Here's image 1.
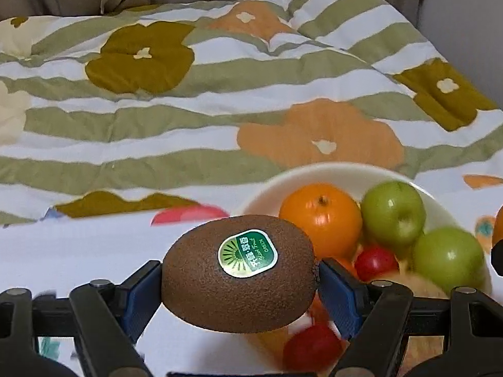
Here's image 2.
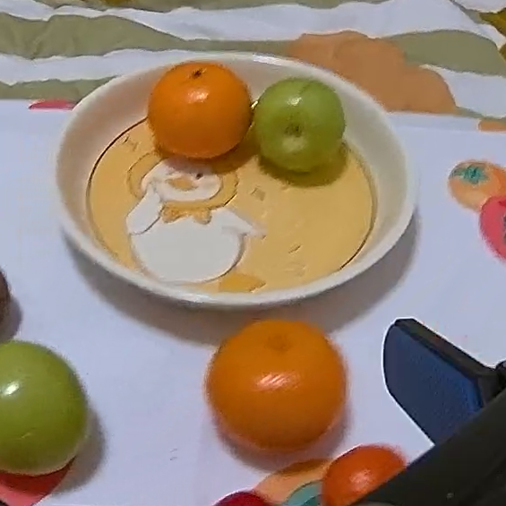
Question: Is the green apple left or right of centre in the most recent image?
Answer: left

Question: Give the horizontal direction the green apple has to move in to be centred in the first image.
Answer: left

